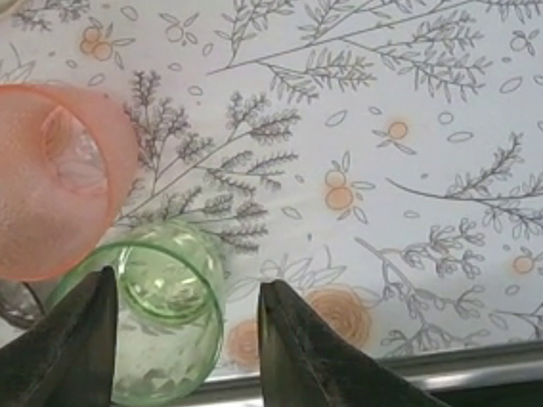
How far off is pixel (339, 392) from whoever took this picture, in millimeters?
About 89 mm.
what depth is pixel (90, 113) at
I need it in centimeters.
28.9 cm.
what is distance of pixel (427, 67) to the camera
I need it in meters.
Estimated at 0.357 m.
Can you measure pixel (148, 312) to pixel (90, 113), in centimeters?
Approximately 13.7 cm.
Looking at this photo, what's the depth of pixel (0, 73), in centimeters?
Around 36.8 cm.
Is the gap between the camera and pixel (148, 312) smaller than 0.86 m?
yes
